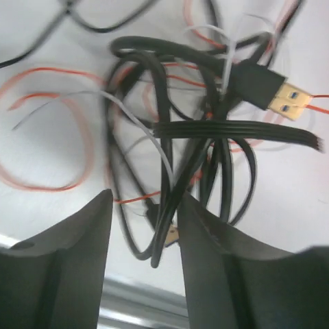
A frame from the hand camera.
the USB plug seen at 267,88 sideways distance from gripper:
Right by 7.5 cm.
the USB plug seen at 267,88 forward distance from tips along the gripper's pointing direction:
5.7 cm.
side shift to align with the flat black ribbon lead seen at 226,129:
Right by 3.4 cm.
